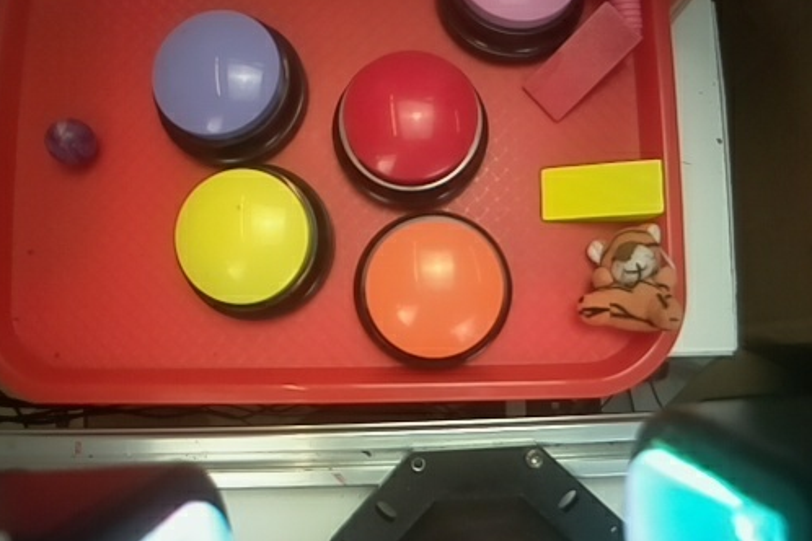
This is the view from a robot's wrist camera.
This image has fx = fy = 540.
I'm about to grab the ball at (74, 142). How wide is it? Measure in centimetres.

Just about 2.9cm.

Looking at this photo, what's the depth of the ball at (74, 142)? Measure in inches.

That's 11.3in.

